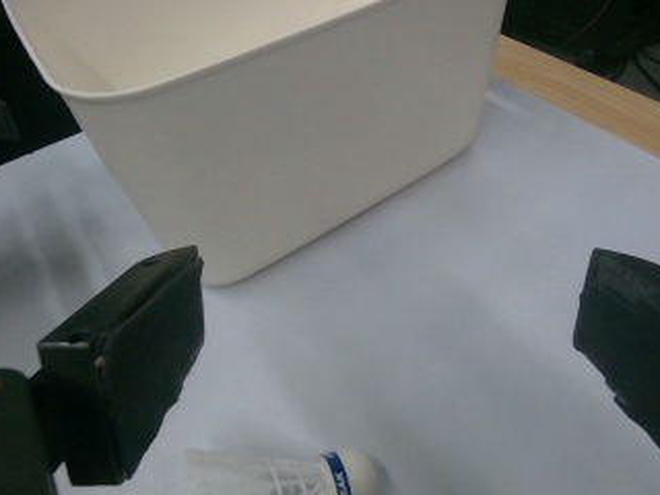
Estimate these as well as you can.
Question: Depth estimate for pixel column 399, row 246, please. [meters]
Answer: 0.295 meters.

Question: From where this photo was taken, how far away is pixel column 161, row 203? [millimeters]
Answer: 212 millimeters.

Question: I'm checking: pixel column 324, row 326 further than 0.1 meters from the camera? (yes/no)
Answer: Yes.

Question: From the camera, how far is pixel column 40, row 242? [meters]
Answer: 0.329 meters.

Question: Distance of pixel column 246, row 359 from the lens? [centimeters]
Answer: 25.5 centimeters.

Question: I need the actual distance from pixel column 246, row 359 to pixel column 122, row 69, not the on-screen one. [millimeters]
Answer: 225 millimeters.

